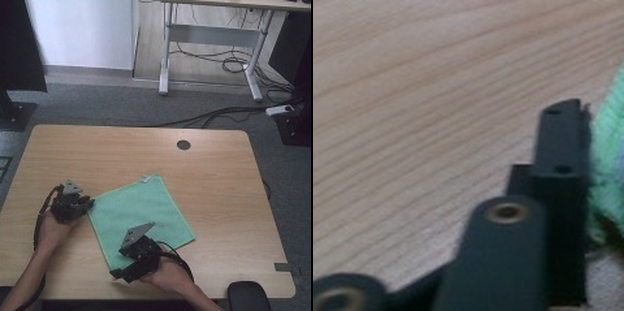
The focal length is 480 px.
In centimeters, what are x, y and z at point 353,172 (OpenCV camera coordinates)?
(-2.6, 0.4, 12.1)

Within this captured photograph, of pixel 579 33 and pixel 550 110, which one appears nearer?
pixel 550 110

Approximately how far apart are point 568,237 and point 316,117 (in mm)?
80

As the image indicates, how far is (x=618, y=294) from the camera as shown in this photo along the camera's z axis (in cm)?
9.6

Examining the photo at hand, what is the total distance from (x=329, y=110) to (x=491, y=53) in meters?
0.043

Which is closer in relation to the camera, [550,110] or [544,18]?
[550,110]

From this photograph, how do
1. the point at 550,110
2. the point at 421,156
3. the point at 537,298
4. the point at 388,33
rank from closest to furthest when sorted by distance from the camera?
1. the point at 537,298
2. the point at 550,110
3. the point at 421,156
4. the point at 388,33

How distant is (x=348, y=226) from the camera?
0.377ft

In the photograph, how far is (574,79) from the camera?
0.405 ft

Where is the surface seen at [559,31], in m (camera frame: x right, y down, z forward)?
(0.025, -0.035, 0.132)

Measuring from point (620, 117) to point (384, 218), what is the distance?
58 millimetres

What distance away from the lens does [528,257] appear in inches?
2.49

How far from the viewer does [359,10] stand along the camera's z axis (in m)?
0.147

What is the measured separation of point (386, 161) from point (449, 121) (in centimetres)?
1.8

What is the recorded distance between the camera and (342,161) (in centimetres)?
12.3

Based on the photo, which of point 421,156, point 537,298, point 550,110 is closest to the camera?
point 537,298

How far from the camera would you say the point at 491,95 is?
125 millimetres

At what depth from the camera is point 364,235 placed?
4.46 inches

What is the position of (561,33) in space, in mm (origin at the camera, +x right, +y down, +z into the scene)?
(26, -34, 131)

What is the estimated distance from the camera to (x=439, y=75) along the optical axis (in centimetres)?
13.1

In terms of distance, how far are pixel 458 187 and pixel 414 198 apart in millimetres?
10
